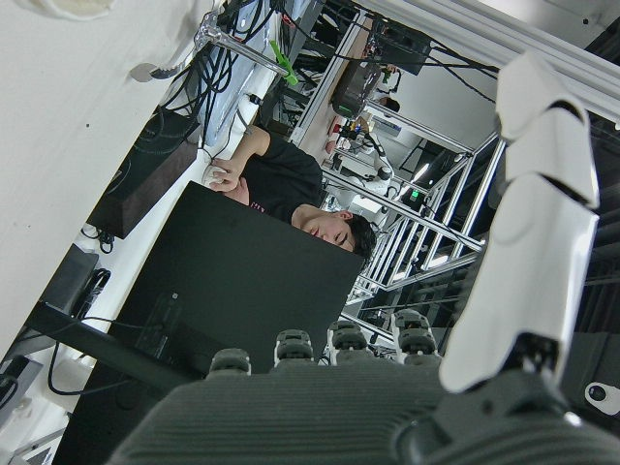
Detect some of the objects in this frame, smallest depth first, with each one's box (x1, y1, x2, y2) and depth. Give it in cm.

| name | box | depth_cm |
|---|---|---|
| metal clamp | [130, 12, 291, 82] | 55.6 |
| black electronic device | [3, 244, 105, 360] | 67.8 |
| black electronic device | [87, 111, 198, 238] | 68.2 |
| black electronic device | [54, 182, 362, 465] | 69.4 |

